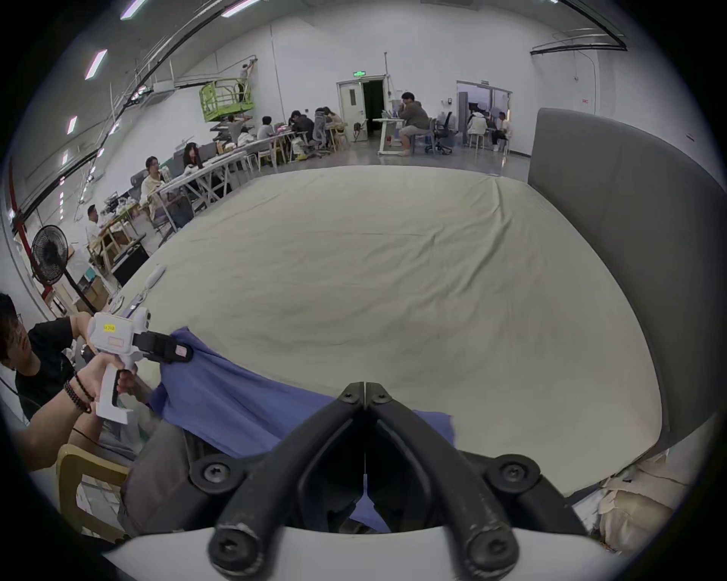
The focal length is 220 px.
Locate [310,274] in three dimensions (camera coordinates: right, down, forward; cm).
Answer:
(-12.5, -3.8, 49.4)

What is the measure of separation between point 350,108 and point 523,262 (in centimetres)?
719.5

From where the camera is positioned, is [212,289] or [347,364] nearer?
[347,364]

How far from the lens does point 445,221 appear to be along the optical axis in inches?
24.36

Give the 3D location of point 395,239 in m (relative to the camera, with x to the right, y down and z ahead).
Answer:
(0.087, -0.139, 0.564)

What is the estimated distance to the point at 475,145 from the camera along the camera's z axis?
185.44 inches

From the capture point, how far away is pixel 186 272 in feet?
1.91

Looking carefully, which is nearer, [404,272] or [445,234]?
[404,272]

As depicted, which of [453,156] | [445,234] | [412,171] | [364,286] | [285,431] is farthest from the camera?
[453,156]

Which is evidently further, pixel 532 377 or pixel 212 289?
pixel 212 289

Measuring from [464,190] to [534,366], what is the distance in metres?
0.80

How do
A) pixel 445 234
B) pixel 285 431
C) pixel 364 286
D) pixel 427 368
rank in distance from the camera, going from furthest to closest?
pixel 445 234
pixel 364 286
pixel 427 368
pixel 285 431

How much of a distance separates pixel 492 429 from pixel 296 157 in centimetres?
539.6

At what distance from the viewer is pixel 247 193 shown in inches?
43.61

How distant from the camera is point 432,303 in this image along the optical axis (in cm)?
39.8

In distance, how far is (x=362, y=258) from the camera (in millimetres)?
517

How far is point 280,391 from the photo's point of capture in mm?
296

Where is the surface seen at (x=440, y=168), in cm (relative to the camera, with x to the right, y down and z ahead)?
(46.0, -73.2, 110.8)

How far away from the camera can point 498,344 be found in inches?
12.48

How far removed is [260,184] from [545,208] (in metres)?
1.64

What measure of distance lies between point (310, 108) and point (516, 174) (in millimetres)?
6156

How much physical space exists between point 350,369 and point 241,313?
0.28 metres

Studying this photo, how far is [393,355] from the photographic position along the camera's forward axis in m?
0.33
